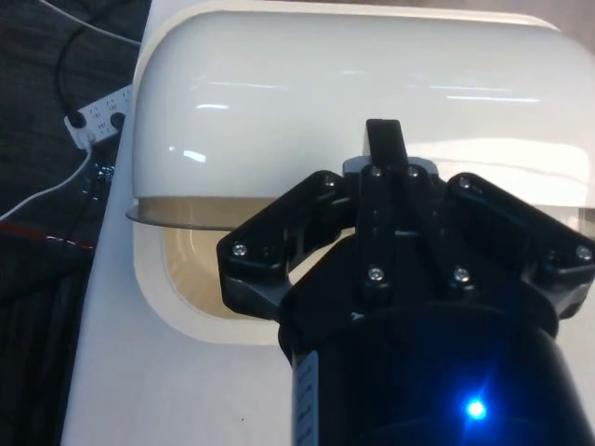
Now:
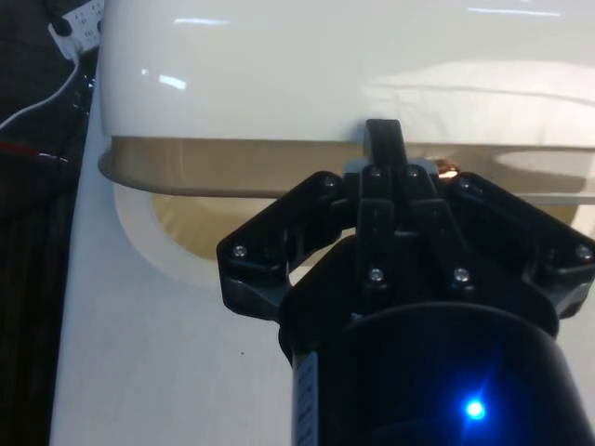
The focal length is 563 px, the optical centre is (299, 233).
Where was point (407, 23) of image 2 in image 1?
[388, 106]
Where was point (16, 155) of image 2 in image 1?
[24, 238]
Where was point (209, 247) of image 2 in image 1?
[216, 304]
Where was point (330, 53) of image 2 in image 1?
[325, 129]
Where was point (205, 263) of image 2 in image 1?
[213, 320]
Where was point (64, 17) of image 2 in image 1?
[80, 111]
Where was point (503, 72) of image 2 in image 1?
[468, 144]
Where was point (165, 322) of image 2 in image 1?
[168, 387]
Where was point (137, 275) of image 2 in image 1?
[144, 340]
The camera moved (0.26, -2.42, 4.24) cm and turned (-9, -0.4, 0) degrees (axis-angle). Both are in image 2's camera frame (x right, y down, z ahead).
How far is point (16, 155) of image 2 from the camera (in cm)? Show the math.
Match in image 1: (24, 238)
Lens distortion: small
Without the rotation = (24, 238) rotated by (9, 0.4, 0) degrees = (26, 149)
Shift in x = 26 - 16 = 10 px
Pixels from centre = 26 - 299 = -273 px
Depth = (focal length · move right - pixels from centre · move ahead) / shift = (563 · 0.26 - (-273) · 4.24) / 10 = (146.38 - (-1157.52)) / 10 = 1303.9 / 10 = 130.4 cm
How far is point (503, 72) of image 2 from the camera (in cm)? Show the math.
Match in image 1: (468, 144)
Lens distortion: small
Without the rotation = (468, 144) rotated by (9, 0.4, 0) degrees = (479, 50)
Shift in x = 479 - 503 = -24 px
Pixels from centre = 479 - 299 = 180 px
Depth = (focal length · move right - pixels from centre · move ahead) / shift = (563 · 0.26 - 180 · 4.24) / (-24) = (146.38 - 763.2) / (-24) = -616.82 / (-24) = 25.7 cm
